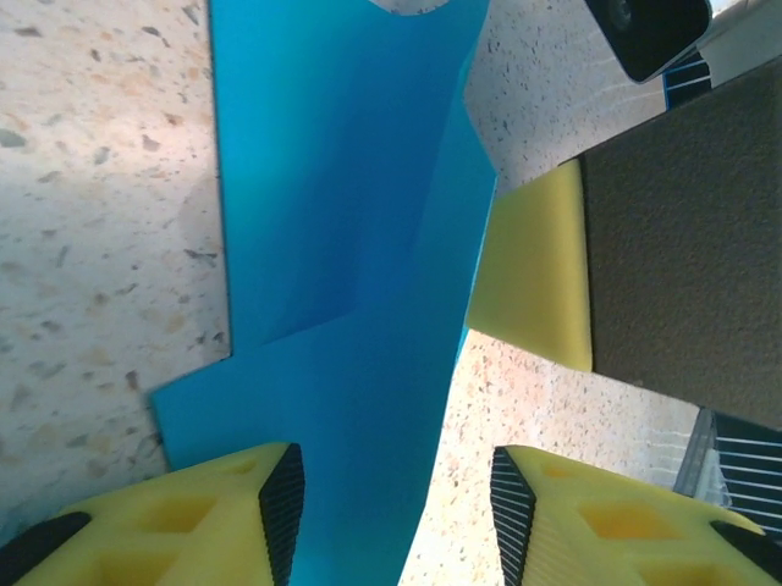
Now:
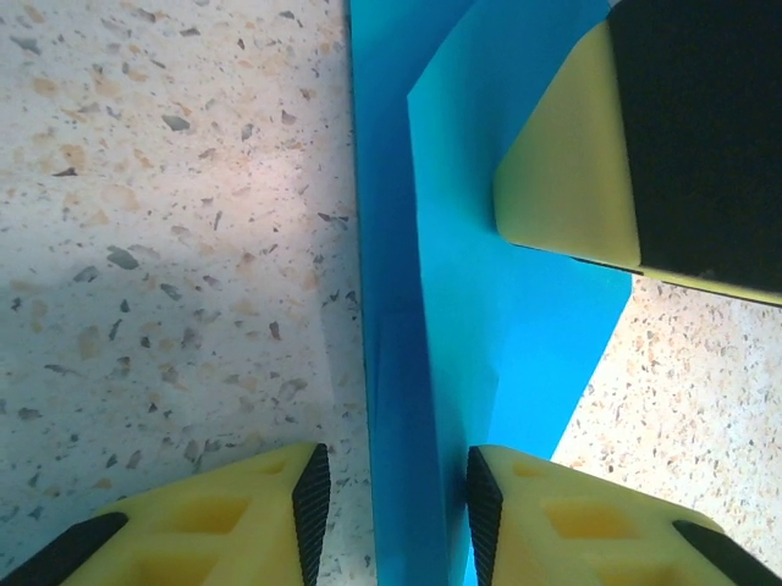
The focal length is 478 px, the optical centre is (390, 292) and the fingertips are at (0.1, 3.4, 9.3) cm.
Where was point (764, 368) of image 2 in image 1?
[563, 380]
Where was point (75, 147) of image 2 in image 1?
out of view
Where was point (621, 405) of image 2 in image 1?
[463, 425]
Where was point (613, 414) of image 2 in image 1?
[458, 433]
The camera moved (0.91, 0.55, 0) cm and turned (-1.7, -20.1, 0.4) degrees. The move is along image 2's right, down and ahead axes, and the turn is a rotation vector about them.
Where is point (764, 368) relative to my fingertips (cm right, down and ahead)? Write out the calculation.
Same point in image 1: (563, 380)
Lens distortion: small, but the parallax is too slight for a reliable depth
Depth ≈ 18.9 cm
Right of the camera ≈ 15.0 cm
Down from the camera ≈ 3.0 cm
From the fingertips = (right, down, depth) − fingertips = (15.0, 3.0, 18.9) − (0.1, 3.4, 9.3) = (14.9, -0.4, 9.6) cm
If I closed now, would that point be between the fingertips? no
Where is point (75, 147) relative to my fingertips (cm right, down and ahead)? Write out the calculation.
Same point in image 1: out of view, so can't triangulate
Depth ≈ 7.8 cm
Right of the camera = (x − centre x) × depth / focal length = (75 − 390) × 7.8 / 478 = -5.1 cm
Down from the camera = (y − centre y) × depth / focal length = (147 − 292) × 7.8 / 478 = -2.4 cm
From the fingertips = (right, down, depth) − fingertips = (-5.1, -2.4, 7.8) − (0.1, 3.4, 9.3) = (-5.2, -5.8, -1.5) cm
If I closed now, would that point be between the fingertips? no
